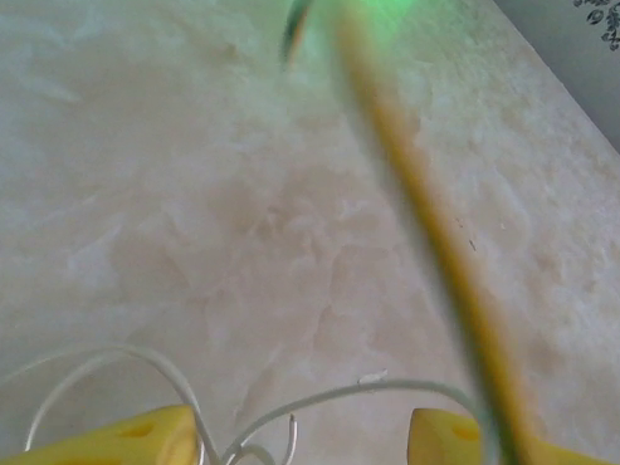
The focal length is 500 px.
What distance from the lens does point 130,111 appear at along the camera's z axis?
0.579ft

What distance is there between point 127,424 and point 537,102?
43.7cm

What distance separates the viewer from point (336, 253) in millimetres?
200

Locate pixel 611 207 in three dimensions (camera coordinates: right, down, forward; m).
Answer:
(0.247, -0.020, 0.408)

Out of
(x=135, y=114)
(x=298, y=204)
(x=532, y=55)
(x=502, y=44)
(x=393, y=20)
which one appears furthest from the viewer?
(x=532, y=55)

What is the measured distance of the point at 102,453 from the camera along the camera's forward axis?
0.071 meters

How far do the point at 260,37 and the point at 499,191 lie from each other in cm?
17.0

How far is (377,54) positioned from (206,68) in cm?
13.1

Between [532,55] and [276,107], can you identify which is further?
[532,55]

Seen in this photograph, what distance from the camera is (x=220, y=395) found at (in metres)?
0.144

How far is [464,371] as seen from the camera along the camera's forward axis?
210 mm

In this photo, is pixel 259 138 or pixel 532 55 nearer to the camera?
pixel 259 138

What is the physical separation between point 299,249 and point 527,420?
0.425 feet

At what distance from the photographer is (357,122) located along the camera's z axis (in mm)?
256

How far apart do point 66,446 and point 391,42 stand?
30.9cm

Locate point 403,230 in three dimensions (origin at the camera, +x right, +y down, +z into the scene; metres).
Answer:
(0.043, -0.001, 0.233)

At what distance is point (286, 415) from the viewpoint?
15.3 cm

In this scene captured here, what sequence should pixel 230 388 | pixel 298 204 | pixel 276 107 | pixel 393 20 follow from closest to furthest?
pixel 230 388, pixel 298 204, pixel 276 107, pixel 393 20

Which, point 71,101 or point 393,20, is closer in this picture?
point 71,101

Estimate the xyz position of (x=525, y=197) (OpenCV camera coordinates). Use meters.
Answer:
(0.139, -0.022, 0.324)

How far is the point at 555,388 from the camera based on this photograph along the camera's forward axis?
24.0cm

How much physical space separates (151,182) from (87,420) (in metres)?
0.079

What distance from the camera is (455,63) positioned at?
36.6 cm
